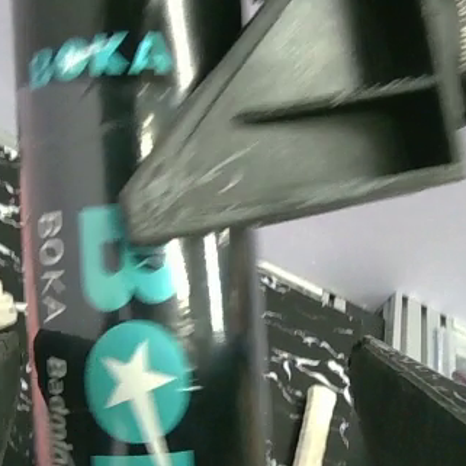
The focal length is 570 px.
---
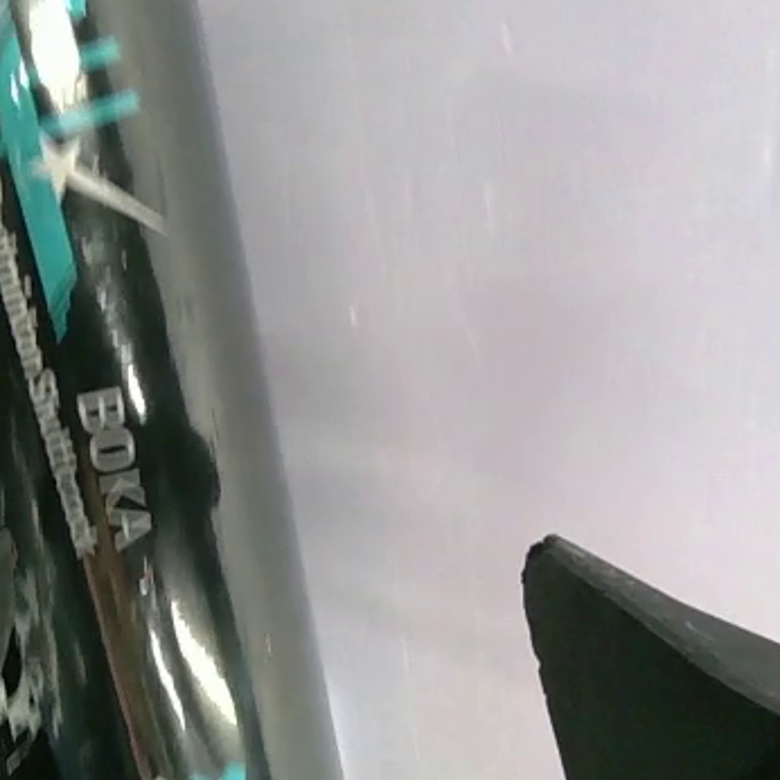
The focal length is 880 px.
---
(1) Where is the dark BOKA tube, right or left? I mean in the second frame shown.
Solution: left
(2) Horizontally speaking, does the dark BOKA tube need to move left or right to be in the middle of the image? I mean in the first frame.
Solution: right
